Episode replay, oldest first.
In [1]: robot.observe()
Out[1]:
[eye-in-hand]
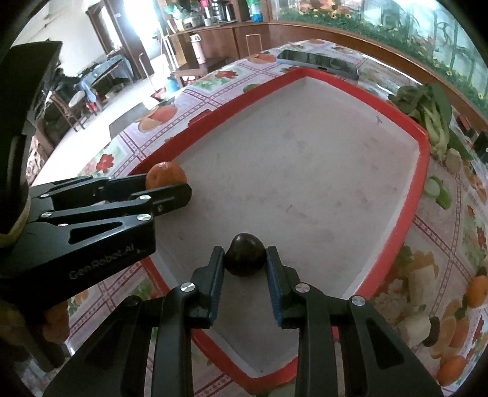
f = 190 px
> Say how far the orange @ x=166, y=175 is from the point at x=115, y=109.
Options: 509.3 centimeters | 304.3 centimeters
304.3 centimeters
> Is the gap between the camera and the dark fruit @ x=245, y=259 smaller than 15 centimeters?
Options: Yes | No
Yes
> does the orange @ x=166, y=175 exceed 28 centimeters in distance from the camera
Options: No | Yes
No
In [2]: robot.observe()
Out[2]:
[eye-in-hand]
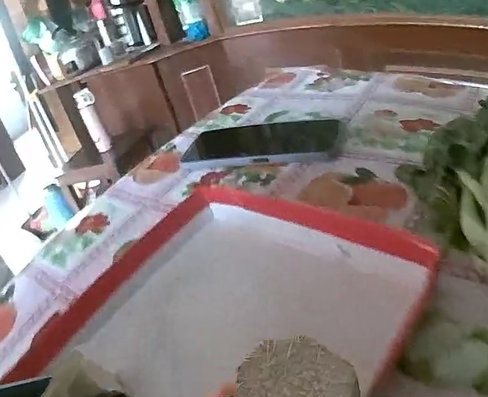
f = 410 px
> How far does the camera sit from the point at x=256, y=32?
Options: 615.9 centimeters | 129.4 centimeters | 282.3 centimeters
129.4 centimeters
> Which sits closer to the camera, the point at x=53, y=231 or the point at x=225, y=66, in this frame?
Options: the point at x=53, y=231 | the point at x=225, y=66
the point at x=225, y=66
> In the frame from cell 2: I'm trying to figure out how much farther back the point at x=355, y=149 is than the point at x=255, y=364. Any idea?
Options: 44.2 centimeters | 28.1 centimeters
28.1 centimeters
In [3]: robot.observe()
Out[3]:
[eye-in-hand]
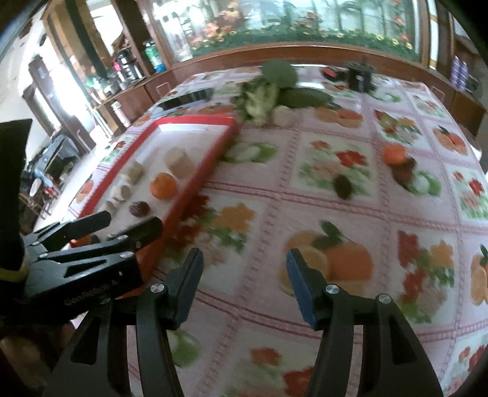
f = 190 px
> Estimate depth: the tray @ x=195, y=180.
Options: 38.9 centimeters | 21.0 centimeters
21.0 centimeters
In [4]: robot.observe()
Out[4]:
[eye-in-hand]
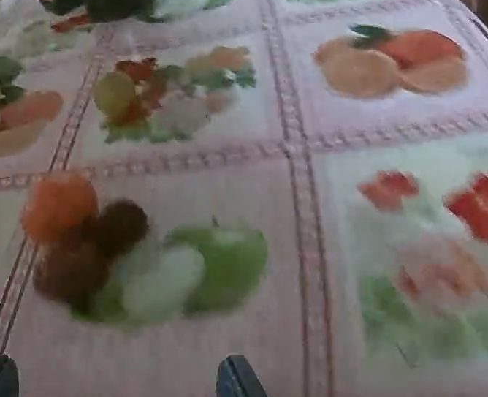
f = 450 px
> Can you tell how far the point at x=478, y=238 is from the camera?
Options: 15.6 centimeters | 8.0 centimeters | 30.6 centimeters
15.6 centimeters
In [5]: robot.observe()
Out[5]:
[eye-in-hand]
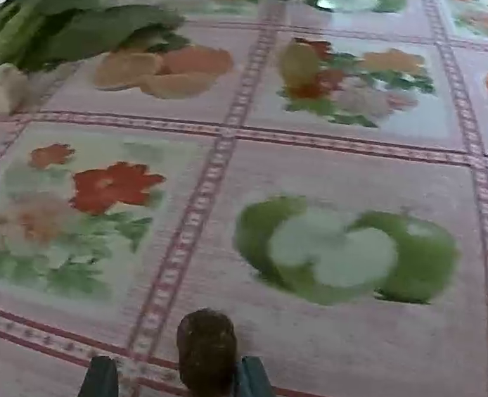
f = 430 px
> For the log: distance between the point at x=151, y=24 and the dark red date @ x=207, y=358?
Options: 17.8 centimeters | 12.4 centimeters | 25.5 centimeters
25.5 centimeters
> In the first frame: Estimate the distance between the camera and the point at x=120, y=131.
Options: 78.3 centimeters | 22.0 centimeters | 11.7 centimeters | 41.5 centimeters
78.3 centimeters
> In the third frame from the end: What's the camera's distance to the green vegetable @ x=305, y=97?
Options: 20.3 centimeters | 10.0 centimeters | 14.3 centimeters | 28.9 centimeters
28.9 centimeters
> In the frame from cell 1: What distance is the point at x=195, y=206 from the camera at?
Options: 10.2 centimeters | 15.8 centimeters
15.8 centimeters
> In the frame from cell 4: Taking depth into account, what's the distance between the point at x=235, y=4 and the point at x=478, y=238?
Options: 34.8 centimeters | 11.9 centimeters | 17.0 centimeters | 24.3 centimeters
24.3 centimeters
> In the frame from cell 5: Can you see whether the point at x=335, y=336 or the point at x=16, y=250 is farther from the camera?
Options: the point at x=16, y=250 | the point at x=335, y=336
the point at x=16, y=250
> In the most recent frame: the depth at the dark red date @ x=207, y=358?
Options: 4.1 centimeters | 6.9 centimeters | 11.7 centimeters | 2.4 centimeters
11.7 centimeters
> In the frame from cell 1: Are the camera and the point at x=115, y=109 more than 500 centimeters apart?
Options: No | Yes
No
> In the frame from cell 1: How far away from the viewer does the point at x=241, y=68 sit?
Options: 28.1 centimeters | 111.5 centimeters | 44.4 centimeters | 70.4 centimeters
28.1 centimeters
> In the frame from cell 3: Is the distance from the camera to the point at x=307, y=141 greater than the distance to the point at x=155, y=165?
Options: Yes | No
No
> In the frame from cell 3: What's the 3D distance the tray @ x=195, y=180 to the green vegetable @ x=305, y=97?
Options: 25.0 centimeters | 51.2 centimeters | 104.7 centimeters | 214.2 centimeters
25.0 centimeters
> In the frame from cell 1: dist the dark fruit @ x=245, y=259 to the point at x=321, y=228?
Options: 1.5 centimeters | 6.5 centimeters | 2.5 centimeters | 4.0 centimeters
6.5 centimeters
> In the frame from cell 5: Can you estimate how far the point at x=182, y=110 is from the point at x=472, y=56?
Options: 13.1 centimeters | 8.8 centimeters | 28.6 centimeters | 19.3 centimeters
19.3 centimeters
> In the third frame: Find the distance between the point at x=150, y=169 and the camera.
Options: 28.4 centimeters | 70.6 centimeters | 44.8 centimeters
28.4 centimeters
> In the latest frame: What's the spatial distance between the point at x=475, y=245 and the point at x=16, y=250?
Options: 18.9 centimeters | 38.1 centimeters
18.9 centimeters
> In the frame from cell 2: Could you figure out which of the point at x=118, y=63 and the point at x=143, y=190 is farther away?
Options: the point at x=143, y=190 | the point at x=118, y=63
the point at x=118, y=63
